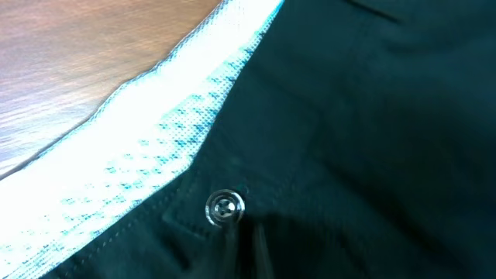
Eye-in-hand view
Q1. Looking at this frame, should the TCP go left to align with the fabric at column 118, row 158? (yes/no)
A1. Yes.

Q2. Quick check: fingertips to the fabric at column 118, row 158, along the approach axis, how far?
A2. ~2.5 cm.

